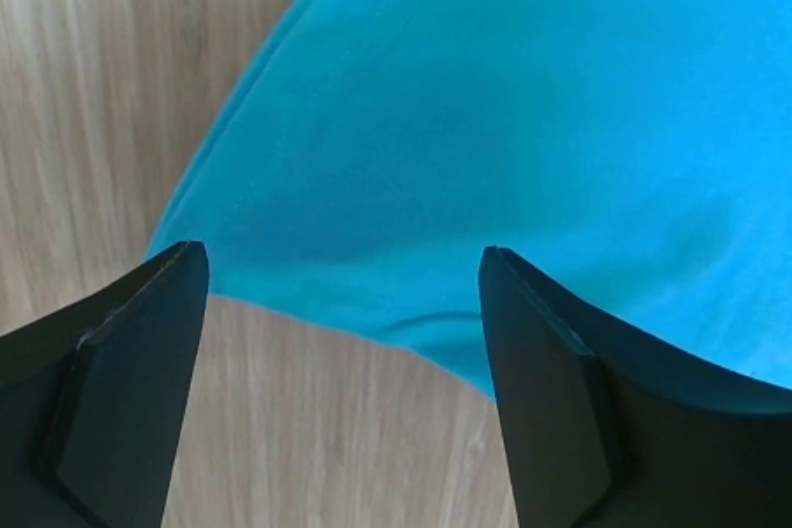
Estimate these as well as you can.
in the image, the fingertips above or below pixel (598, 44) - Below.
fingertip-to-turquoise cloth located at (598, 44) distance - 7.7 centimetres.
